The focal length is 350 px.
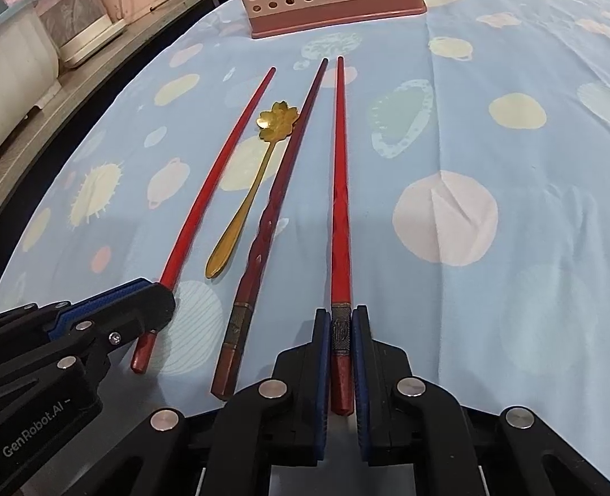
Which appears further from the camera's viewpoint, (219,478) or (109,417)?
(109,417)

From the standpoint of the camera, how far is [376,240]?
0.468ft

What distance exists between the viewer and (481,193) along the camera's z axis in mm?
138

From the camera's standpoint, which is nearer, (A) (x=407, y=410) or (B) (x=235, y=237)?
(A) (x=407, y=410)

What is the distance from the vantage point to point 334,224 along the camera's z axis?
0.494 feet

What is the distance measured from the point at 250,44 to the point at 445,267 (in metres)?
0.304

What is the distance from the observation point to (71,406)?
75mm

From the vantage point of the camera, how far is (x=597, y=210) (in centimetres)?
11.2

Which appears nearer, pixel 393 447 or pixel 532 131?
pixel 393 447

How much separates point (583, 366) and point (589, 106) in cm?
15.4

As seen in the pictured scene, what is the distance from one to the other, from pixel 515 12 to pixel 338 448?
1.178ft

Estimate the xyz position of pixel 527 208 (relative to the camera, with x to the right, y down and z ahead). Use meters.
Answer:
(0.093, -0.016, 0.126)

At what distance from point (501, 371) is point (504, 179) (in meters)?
0.087

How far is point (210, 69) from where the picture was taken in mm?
303

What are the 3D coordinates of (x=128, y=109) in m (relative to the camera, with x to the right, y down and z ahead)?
(-0.193, -0.144, 0.321)

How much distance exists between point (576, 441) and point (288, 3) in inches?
15.14

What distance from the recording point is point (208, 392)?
0.421ft

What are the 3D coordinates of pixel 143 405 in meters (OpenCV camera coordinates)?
(-0.074, 0.070, 0.133)

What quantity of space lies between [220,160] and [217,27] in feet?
0.986

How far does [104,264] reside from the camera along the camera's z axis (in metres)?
0.193

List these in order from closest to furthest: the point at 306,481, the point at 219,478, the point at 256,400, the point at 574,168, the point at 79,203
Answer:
1. the point at 219,478
2. the point at 256,400
3. the point at 306,481
4. the point at 574,168
5. the point at 79,203

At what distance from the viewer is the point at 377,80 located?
20.8cm

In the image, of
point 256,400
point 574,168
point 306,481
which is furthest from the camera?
point 574,168
